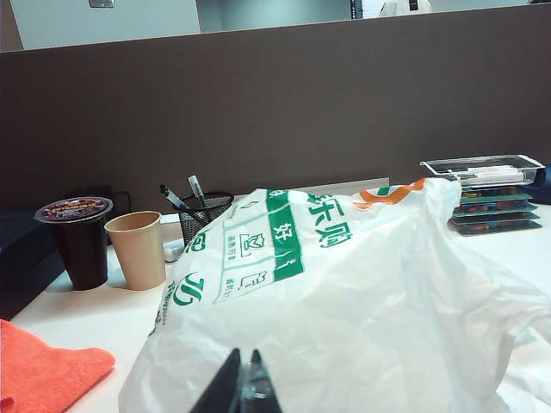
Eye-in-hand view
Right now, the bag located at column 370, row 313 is 177 mm from the gripper tips.
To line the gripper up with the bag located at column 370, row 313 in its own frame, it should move 65 mm right and 105 mm down.
